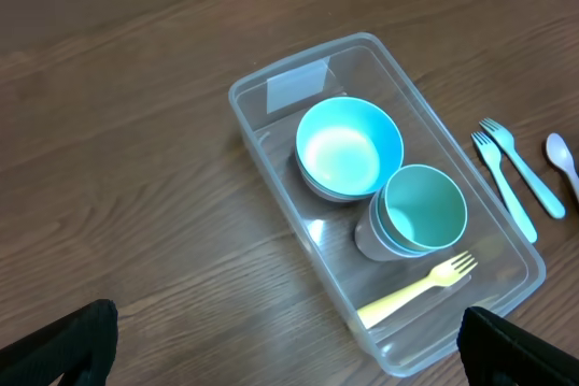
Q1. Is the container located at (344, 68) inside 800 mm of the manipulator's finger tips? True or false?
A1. true

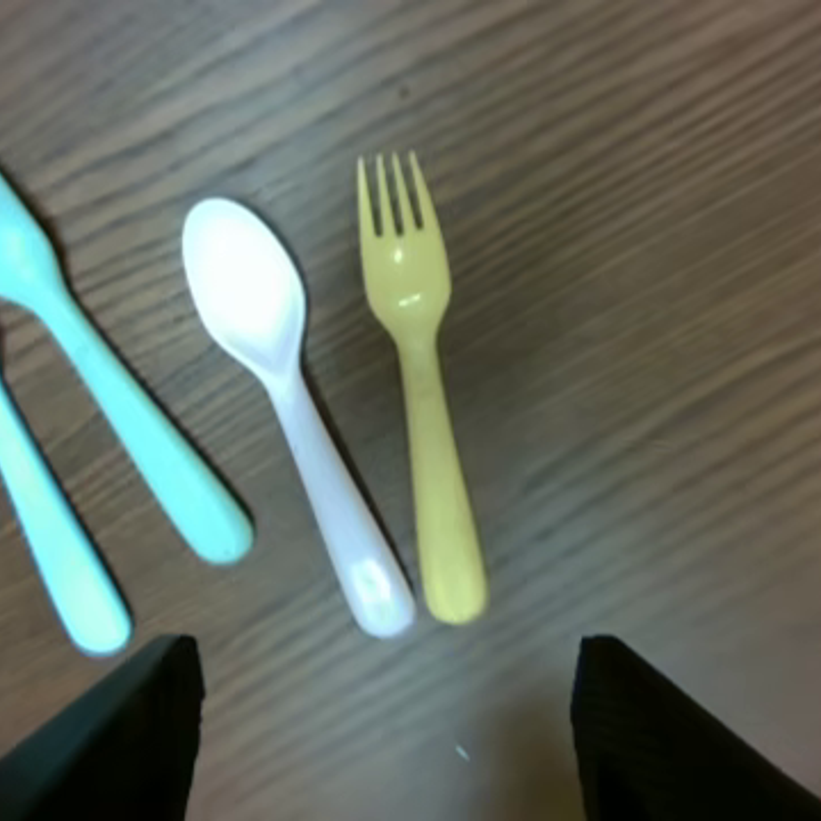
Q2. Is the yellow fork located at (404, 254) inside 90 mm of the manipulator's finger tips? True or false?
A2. false

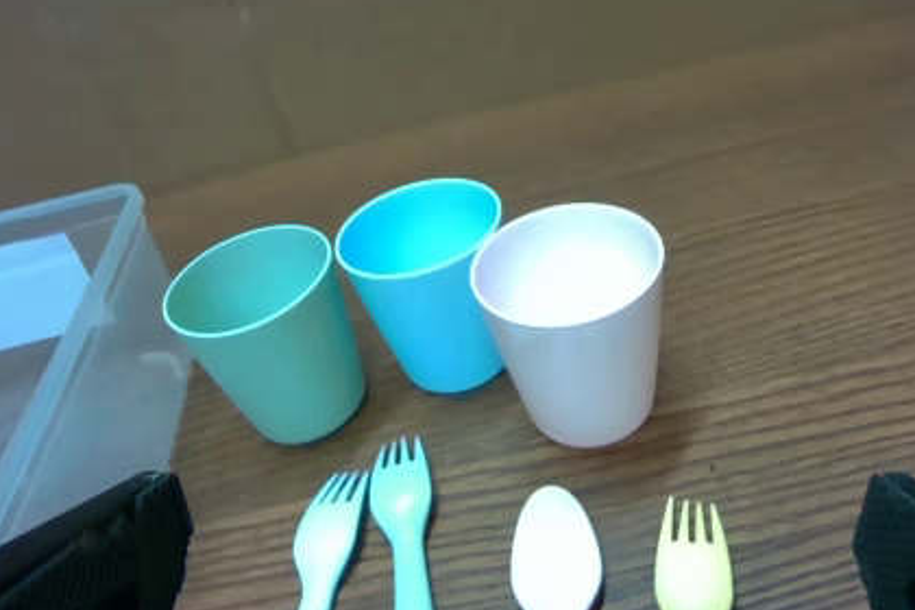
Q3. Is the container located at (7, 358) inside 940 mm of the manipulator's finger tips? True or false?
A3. true

